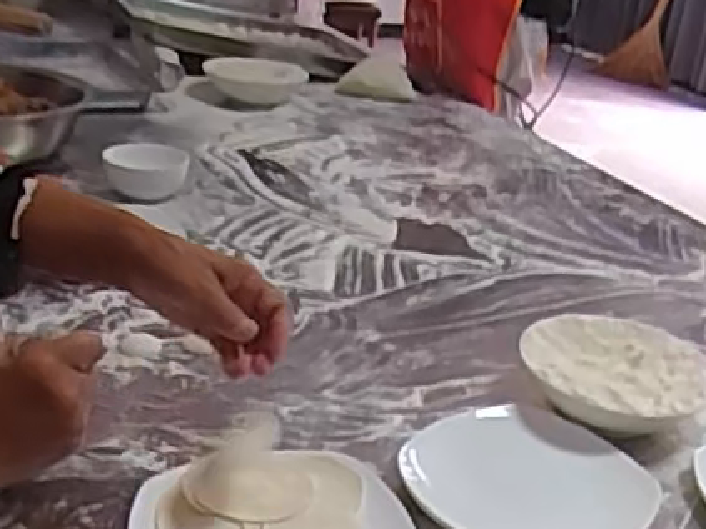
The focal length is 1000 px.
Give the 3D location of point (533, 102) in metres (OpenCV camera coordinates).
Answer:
(0.340, -0.306, 1.886)

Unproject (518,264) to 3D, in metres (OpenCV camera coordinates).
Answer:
(0.193, 0.000, 1.164)

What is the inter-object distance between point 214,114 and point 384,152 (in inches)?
11.23

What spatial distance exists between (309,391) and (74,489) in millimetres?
226

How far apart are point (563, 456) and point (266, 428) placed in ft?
0.76

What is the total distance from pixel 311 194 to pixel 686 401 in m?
0.63

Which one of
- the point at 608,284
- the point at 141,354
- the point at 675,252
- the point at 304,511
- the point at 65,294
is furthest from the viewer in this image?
the point at 675,252

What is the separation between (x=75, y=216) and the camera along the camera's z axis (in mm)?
786

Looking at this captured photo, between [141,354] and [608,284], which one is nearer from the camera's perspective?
[141,354]

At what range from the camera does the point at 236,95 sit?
5.430 ft

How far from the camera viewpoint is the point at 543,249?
1.21 metres

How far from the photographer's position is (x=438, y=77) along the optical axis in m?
1.96

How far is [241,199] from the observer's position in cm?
126.7

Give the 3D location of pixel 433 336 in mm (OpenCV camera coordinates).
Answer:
(78, 70, 970)

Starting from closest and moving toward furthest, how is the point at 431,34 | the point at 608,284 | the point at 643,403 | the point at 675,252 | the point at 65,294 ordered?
1. the point at 643,403
2. the point at 65,294
3. the point at 608,284
4. the point at 675,252
5. the point at 431,34

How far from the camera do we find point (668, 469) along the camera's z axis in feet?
2.62

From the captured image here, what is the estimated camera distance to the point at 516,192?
4.521 feet

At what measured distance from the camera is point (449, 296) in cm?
107.3

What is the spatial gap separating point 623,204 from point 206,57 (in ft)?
2.43

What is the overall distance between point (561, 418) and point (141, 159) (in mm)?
666

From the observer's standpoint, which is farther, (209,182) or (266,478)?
(209,182)

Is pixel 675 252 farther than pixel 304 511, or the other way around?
pixel 675 252

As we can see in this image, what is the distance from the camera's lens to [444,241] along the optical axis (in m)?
1.20
